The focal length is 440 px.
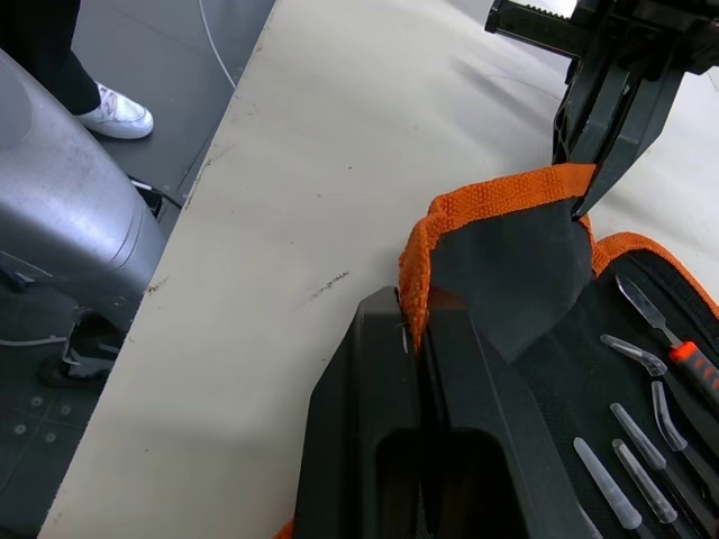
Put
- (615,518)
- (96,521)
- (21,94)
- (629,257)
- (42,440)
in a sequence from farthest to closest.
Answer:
1. (42,440)
2. (21,94)
3. (629,257)
4. (615,518)
5. (96,521)

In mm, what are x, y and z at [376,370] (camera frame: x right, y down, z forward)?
(3, 15, 65)

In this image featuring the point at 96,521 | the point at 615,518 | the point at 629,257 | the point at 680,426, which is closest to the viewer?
the point at 96,521

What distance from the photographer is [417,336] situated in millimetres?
73

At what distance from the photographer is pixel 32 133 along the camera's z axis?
0.794 ft

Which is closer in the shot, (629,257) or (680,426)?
(680,426)

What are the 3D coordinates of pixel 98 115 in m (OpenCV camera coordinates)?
(-0.513, -0.295, 0.865)

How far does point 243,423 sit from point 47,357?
770mm

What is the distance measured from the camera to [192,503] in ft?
0.282

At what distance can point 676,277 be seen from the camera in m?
0.182

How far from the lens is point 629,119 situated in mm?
147

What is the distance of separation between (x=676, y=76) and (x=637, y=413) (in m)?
0.116

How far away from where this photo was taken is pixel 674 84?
0.152 meters

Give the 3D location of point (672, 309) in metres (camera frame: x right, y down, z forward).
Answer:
(0.124, 0.018, 0.173)

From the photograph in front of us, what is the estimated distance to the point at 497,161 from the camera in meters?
0.190

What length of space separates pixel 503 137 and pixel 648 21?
0.068 meters

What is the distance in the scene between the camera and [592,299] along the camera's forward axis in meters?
0.163

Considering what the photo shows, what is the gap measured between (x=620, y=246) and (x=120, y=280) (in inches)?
12.74

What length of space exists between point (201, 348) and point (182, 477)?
27 millimetres

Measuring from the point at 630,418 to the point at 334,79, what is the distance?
161mm

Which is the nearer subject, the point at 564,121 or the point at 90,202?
the point at 564,121

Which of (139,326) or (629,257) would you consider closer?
(139,326)

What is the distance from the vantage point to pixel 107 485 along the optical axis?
0.269 ft
